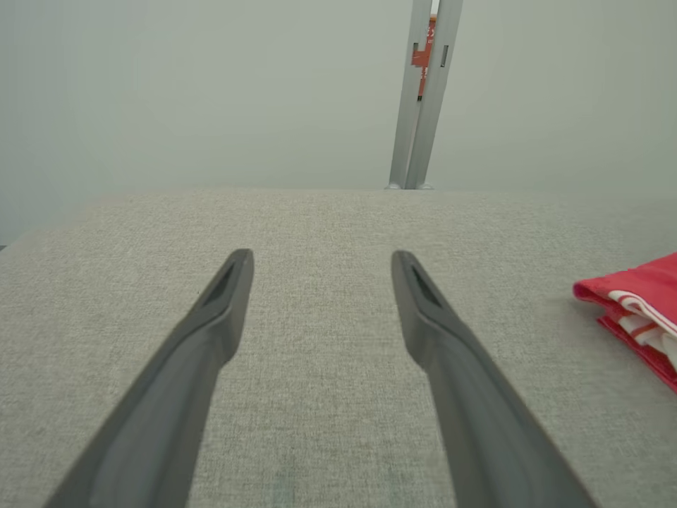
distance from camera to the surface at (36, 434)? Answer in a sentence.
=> The surface at (36, 434) is at a depth of 6.5 in.
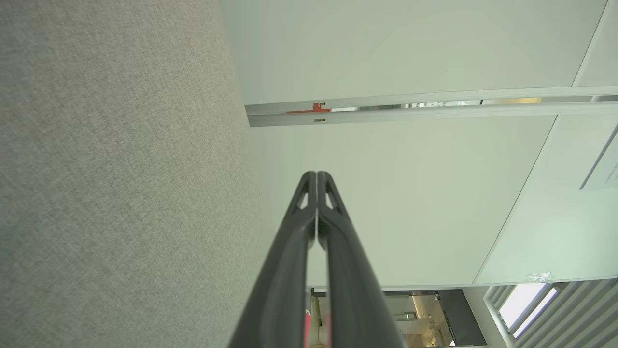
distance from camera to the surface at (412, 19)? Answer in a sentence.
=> The surface at (412, 19) is at a depth of 23.3 in.
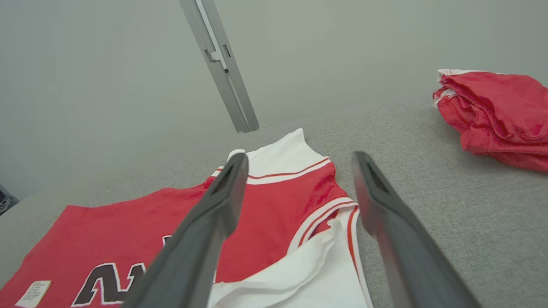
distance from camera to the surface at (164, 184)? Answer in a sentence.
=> The surface at (164, 184) is at a depth of 16.4 in.
